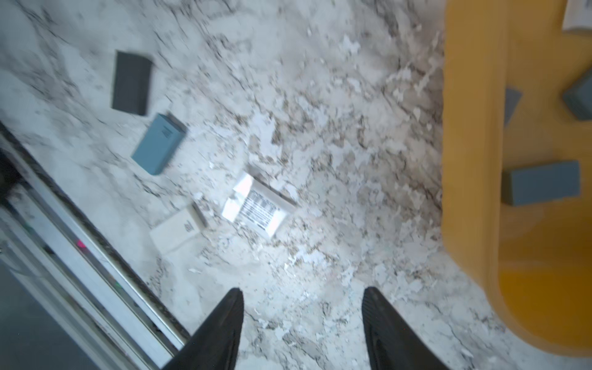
- Counting items across the picture from one side, which side, right or left, should you count from for the grey eraser at column 541, row 187 to be counted before the blue eraser at column 158, row 144?
- Right.
- If you reflected this image in a mirror held along its bottom edge, would the reflection show the grey eraser at column 541, row 187 to the right or left of the black eraser at column 131, row 83?
- Right.
- Scanning the picture left to right like English text, which would you reach first, the wrapped eraser at column 259, row 208 or the blue eraser at column 158, row 144?
- The blue eraser.
- If the black eraser at column 131, row 83 is the target, is a leftward correction in the camera view the wrong move?
- No.
- Reading the image line by line, starting at the top like a page of text, which of the wrapped eraser at column 259, row 208 or the black eraser at column 131, row 83 comes later?
- The wrapped eraser.
